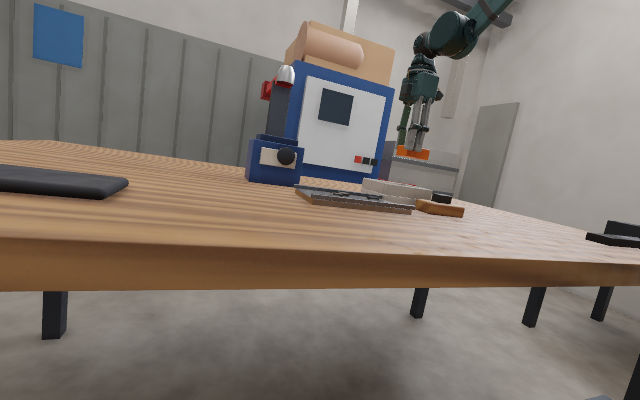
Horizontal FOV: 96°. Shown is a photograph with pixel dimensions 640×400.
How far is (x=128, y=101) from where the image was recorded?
2.85 m

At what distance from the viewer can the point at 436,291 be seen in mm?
2367

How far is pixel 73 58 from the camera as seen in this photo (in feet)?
8.63

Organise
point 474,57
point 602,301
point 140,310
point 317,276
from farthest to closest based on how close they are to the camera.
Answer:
point 474,57
point 602,301
point 140,310
point 317,276

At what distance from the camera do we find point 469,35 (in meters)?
0.77

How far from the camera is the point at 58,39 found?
257.2 centimetres

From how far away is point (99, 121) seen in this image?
2.79 m

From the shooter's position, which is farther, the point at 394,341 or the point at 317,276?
the point at 394,341

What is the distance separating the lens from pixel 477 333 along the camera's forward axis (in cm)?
180.8

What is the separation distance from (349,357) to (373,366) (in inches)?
4.57

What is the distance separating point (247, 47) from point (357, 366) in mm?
3153

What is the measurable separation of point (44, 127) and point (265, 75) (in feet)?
7.02

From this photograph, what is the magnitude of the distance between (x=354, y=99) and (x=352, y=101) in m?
0.03

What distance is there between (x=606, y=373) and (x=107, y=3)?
4622 millimetres

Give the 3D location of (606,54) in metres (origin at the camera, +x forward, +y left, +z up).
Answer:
(2.857, -2.832, 1.438)

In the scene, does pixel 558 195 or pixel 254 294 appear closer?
pixel 254 294

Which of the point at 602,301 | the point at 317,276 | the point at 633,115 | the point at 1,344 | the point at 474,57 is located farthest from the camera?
the point at 474,57

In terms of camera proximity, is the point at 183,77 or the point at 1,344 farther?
the point at 183,77

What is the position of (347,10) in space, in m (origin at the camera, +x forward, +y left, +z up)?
(3.025, -0.288, 1.984)

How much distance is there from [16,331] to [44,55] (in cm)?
256.9

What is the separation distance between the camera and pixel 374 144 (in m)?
2.48

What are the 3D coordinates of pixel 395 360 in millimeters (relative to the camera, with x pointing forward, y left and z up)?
(1417, -370, -787)

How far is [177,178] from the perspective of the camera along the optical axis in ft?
2.32
